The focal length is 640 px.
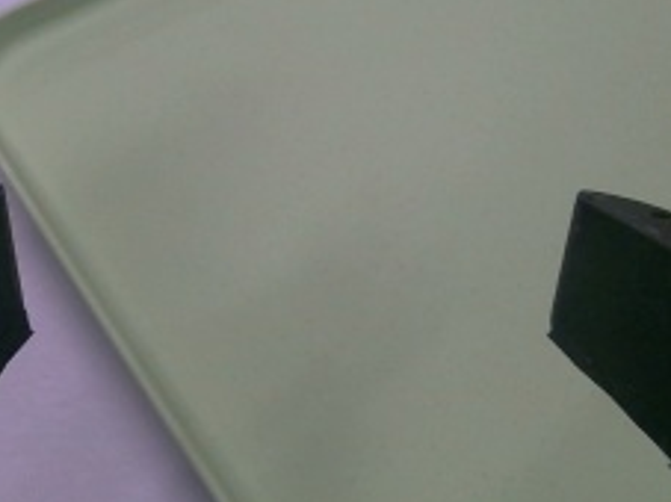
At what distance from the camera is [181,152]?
0.214 metres

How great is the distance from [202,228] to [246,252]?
16 millimetres

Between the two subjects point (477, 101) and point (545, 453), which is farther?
point (477, 101)

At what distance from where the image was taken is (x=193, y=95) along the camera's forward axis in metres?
0.225

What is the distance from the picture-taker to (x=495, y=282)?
20.8 cm

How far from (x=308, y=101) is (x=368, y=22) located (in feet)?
0.155

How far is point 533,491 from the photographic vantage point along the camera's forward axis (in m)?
0.180

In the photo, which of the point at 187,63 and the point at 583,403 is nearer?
the point at 583,403

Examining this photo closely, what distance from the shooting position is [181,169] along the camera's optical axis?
0.690ft

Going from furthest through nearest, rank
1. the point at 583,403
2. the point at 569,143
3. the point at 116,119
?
the point at 569,143
the point at 116,119
the point at 583,403

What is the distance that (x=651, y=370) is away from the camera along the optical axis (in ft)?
0.303

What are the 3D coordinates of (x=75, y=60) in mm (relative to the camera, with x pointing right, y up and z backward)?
(-96, 71, -225)

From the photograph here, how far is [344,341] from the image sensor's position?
0.192 metres

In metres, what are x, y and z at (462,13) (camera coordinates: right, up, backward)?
(0.049, 0.095, -0.261)

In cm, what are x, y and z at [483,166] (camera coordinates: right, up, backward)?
(5.0, 2.9, -22.8)

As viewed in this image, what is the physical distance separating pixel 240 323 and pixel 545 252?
0.100 m

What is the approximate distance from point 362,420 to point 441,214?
7.4 centimetres

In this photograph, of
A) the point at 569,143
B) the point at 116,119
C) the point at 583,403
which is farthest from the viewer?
the point at 569,143

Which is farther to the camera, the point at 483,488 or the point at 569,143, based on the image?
the point at 569,143

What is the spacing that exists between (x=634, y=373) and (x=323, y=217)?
0.414ft

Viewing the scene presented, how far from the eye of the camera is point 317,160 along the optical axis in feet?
0.721

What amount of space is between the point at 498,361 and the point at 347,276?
0.050 meters

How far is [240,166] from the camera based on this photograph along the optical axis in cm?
21.4
